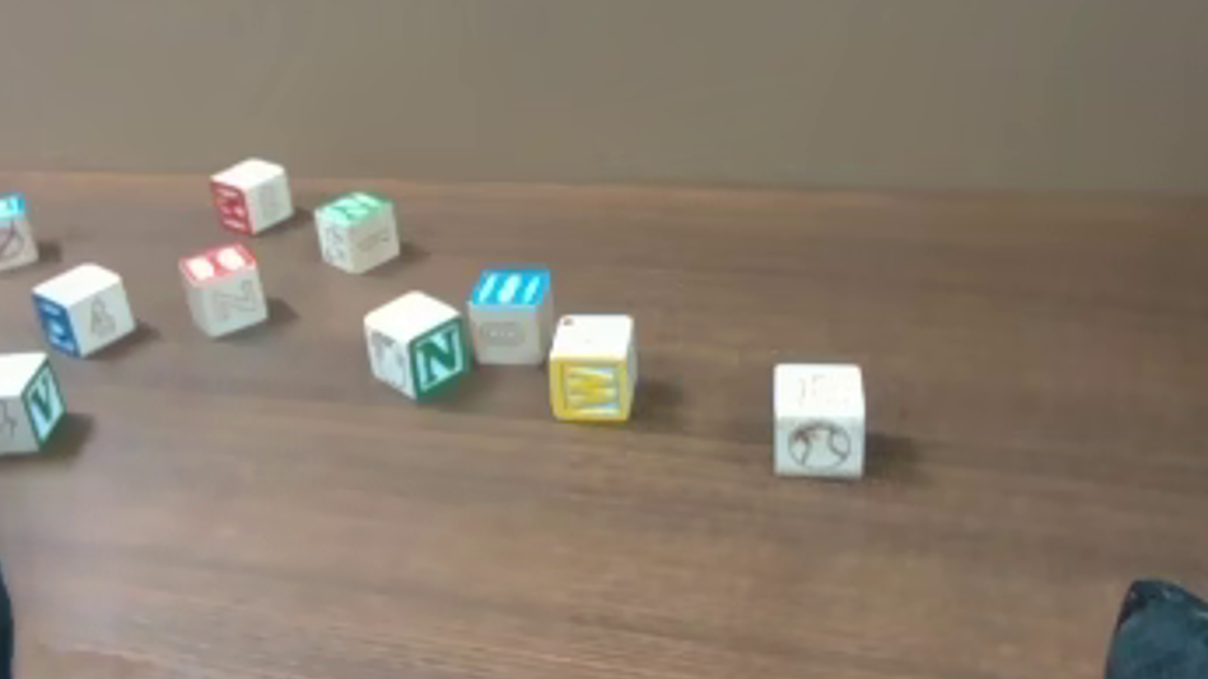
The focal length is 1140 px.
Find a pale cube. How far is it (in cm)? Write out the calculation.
Location: (817, 390)
Edge pixels: (819, 365), (819, 474)
Size in the image = 474 - 365 = 109 px
True size ~ 3.8 cm
Depth = focal length * true size / size in the image = 1140 * 3.8 / 109 = 39.7 cm
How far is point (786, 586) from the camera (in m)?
0.35
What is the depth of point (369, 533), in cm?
39.3
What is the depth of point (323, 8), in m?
0.66
